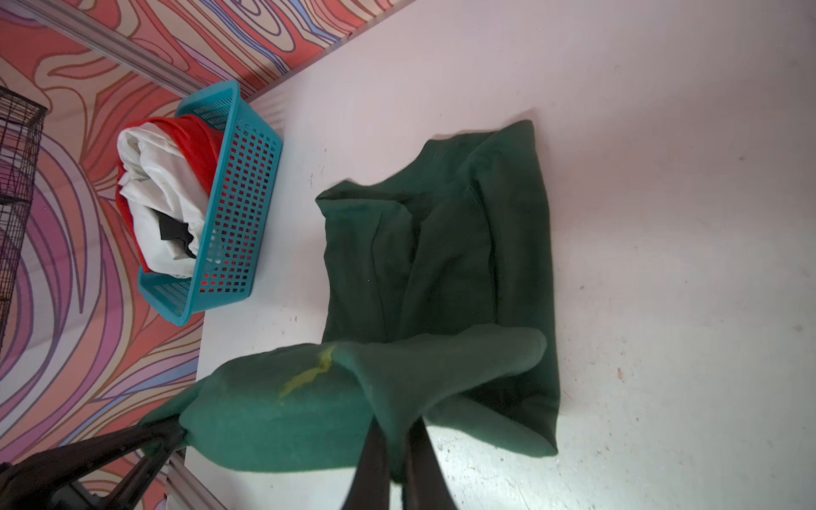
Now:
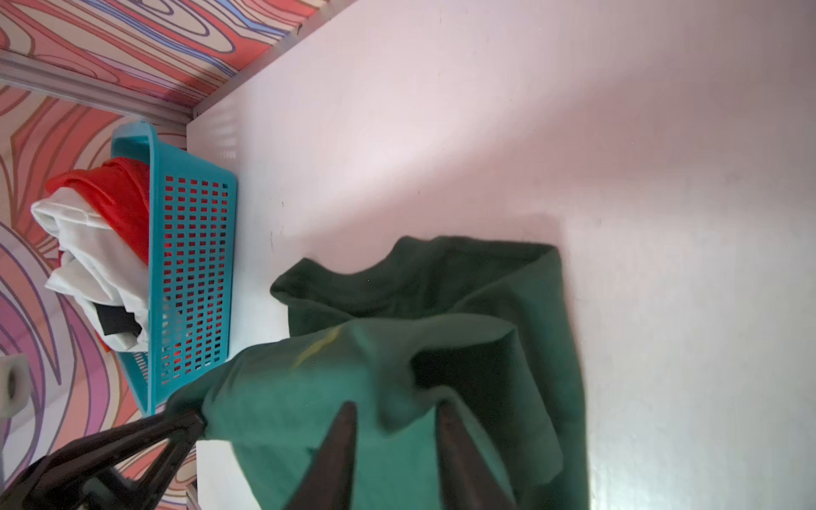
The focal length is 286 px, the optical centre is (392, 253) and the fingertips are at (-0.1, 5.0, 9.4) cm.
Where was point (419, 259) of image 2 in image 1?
[440, 152]
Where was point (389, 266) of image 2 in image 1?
[416, 161]
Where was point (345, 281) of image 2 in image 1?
[378, 187]
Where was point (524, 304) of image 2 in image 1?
[505, 154]
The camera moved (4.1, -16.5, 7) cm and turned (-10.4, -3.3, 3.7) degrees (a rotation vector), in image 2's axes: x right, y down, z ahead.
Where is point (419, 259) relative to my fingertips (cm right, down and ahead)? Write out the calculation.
Same point in image 1: (440, 152)
Lens distortion: small
Corrected for the turn = (440, 152) rotated by (10.4, 3.3, -3.7) degrees = (453, 83)
Shift in y = 83 - 259 = -176 px
Pixels from centre = 83 - 253 = -170 px
Depth = (focal length * move down - pixels from centre * move ahead) / shift = (286 * (-16.5) - (-170) * 7) / (-176) = (-4719 - (-1190)) / (-176) = -3529 / (-176) = 20.1 cm
Right of the camera = (x - centre x) * depth / focal length = (419 - 392) * 20.1 / 286 = 1.9 cm
Down from the camera = (y - centre y) * depth / focal length = (259 - 253) * 20.1 / 286 = 0.4 cm
Offset = (right, down, depth) - fingertips = (1.9, 0.4, 20.1) - (-0.1, 5.0, 9.4) = (2.0, -4.6, 10.7) cm
If I closed now, would that point be between the fingertips? no
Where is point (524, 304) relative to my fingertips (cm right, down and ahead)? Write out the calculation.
Same point in image 1: (505, 154)
Lens distortion: small
Corrected for the turn = (505, 154) rotated by (10.4, 3.3, -3.7) degrees = (526, 79)
Shift in y = 79 - 304 = -225 px
Pixels from centre = 79 - 253 = -174 px
Depth = (focal length * move down - pixels from centre * move ahead) / shift = (286 * (-16.5) - (-174) * 7) / (-225) = (-4719 - (-1218)) / (-225) = -3501 / (-225) = 15.6 cm
Right of the camera: about 7.2 cm
Down from the camera: about 2.6 cm
Offset = (right, down, depth) - fingertips = (7.2, 2.6, 15.6) - (-0.1, 5.0, 9.4) = (7.3, -2.4, 6.2) cm
If I closed now, would that point be between the fingertips? no
